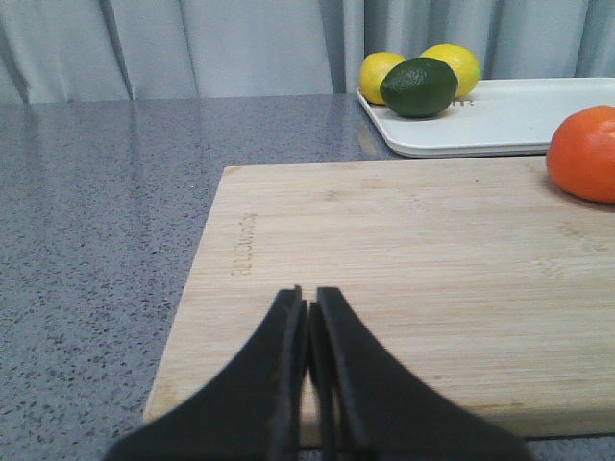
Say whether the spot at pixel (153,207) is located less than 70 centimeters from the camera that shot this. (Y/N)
Y

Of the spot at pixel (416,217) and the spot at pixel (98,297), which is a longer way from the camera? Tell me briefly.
the spot at pixel (416,217)

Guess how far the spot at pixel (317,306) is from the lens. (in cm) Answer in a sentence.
It's roughly 11.4 centimeters from the lens.

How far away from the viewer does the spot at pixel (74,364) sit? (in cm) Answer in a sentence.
It's about 20.4 centimeters away.

